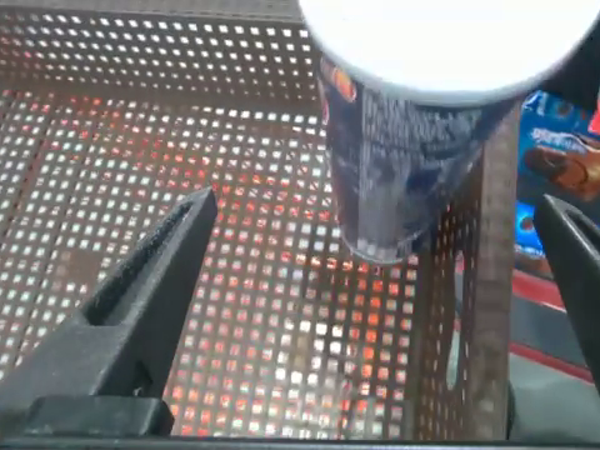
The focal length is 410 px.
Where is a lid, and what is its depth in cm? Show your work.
Position in the image: (444, 51)
Endpoints: (324, 53), (570, 53)
Apparent size = 570 - 324 = 246 px
Actual size ~ 5.4 cm
Depth = focal length * actual size / apparent size = 410 * 5.4 / 246 = 9.0 cm
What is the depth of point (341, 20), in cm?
9.2
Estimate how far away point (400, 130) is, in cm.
10.6
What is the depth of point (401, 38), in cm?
9.0
